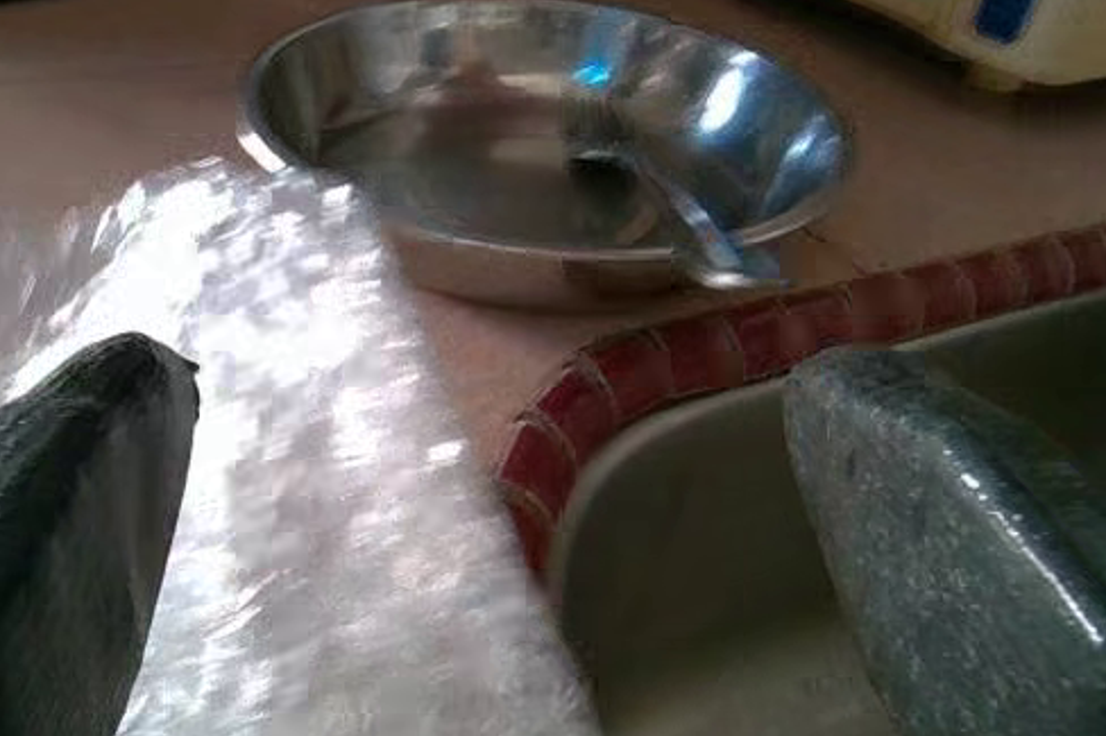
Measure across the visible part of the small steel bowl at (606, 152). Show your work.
Physical size ≈ 15.1 cm
Opposite edges: (250, 152), (851, 152)
Apparent size = 851 − 250 = 601 px
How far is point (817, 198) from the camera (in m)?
0.211
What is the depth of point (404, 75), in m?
0.293
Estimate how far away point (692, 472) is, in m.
0.222
